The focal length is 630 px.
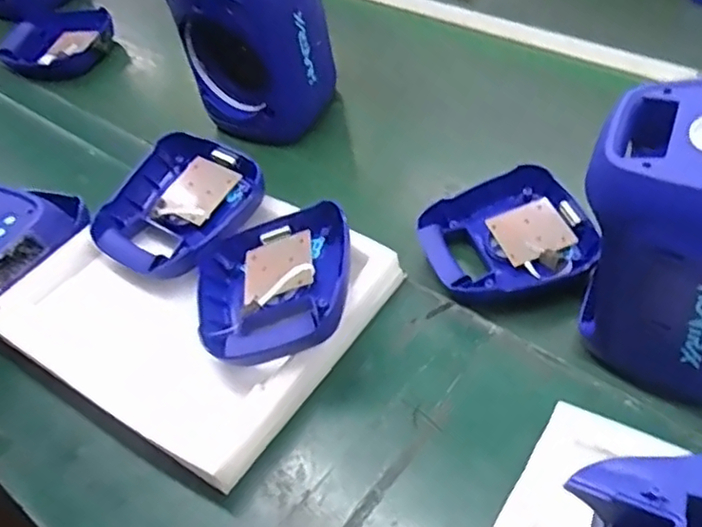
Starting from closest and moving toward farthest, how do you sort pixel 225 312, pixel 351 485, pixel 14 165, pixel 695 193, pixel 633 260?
pixel 695 193
pixel 633 260
pixel 351 485
pixel 225 312
pixel 14 165

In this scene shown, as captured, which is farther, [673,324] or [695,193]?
[673,324]

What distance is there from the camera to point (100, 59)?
3.804ft

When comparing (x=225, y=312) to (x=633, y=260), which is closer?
(x=633, y=260)

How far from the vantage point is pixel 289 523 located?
1.746 feet

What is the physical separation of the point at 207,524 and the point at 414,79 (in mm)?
955

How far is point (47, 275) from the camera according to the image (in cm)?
73.5

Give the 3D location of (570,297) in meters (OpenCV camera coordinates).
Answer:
(0.228, 0.036, 0.635)

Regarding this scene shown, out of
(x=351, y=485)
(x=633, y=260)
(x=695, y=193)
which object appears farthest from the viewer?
(x=351, y=485)

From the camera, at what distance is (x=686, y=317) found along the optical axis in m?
0.47

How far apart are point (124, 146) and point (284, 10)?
0.54 metres

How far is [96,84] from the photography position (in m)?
1.18

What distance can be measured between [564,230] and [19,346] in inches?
23.65

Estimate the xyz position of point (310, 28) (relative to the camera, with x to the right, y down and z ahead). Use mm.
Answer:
(-52, -313, 856)

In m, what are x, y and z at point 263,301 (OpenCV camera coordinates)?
(-0.085, 0.038, 0.638)

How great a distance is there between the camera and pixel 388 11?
1154 millimetres

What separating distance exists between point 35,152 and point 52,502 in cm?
74.2

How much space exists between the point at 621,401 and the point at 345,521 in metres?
0.27

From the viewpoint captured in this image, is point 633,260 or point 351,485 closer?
point 633,260

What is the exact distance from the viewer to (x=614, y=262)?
0.48m

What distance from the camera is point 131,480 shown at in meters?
0.58

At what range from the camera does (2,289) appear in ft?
2.35

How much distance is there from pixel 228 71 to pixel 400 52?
39.5 centimetres
